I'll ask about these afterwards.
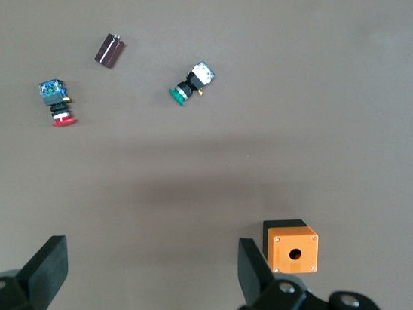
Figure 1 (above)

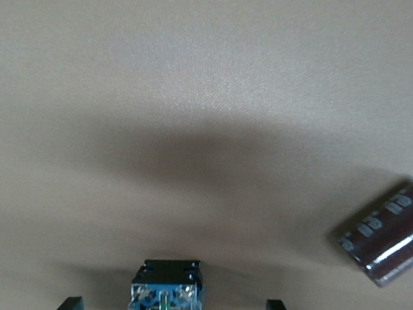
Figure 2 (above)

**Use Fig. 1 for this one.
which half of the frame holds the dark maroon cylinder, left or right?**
Left

